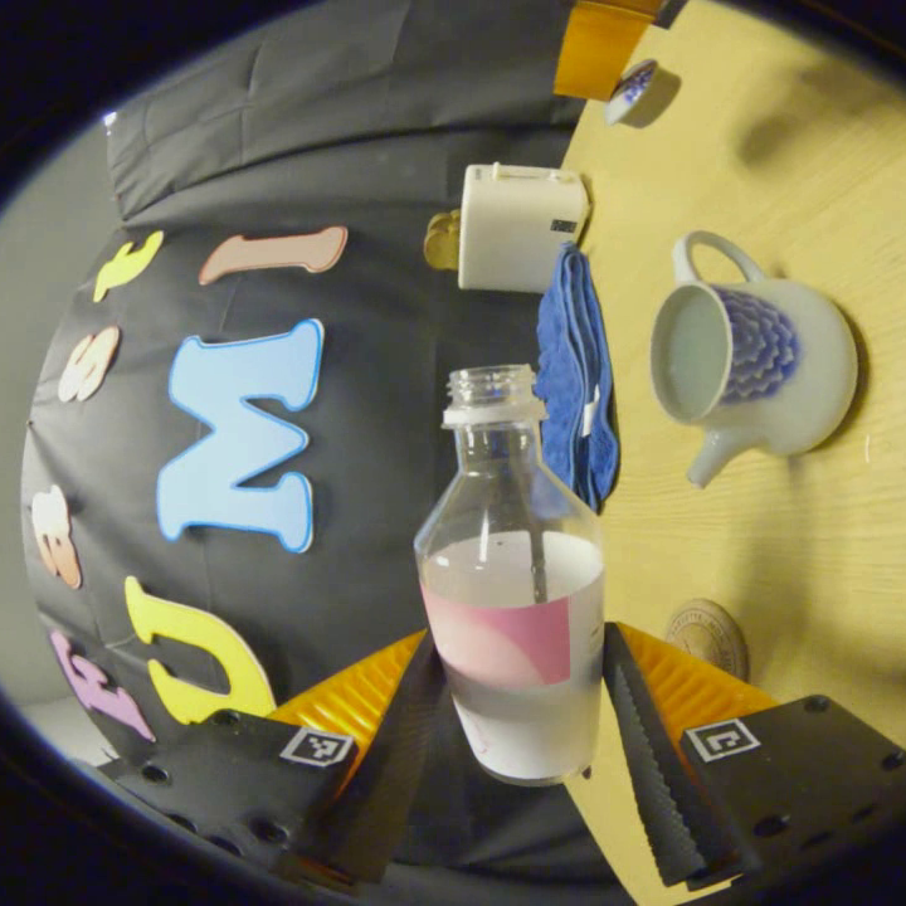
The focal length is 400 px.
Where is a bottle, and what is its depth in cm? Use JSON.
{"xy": [506, 542], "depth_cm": 10.4}
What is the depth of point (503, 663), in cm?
10.1
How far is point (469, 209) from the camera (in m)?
0.396
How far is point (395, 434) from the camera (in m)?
0.537
